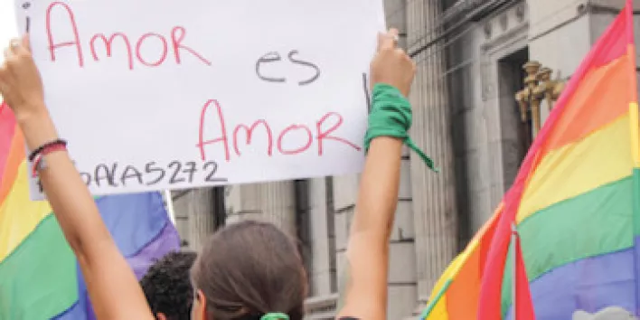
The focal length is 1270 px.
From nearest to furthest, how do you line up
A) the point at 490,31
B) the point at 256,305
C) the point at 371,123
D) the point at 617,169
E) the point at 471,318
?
the point at 256,305
the point at 371,123
the point at 617,169
the point at 471,318
the point at 490,31

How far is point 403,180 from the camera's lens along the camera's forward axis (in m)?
14.3

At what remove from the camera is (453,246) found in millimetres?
13523

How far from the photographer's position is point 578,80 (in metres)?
5.19

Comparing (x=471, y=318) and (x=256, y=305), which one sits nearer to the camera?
(x=256, y=305)

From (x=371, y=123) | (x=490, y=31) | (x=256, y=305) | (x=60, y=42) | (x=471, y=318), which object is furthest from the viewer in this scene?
(x=490, y=31)

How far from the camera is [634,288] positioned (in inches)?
179

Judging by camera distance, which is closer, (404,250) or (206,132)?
(206,132)

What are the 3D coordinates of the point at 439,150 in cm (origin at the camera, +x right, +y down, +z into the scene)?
(127, -10, 1350)

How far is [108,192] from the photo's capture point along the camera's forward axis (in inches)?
134

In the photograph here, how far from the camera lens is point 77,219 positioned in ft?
9.06

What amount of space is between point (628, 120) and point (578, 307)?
73 centimetres

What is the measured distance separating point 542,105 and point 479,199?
4.29 meters

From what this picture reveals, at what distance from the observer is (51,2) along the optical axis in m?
3.57

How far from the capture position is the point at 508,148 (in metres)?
12.7

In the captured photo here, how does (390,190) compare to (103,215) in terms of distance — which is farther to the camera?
(103,215)

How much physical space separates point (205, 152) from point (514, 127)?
373 inches

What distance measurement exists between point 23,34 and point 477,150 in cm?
1010

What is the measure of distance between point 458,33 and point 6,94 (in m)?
10.8

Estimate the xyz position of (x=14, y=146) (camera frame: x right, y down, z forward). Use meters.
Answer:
(-1.45, -0.06, 6.04)

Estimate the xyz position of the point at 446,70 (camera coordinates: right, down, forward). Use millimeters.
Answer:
(1359, -959, 13688)

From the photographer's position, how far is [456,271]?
229 inches

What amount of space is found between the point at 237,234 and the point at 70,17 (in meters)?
1.28
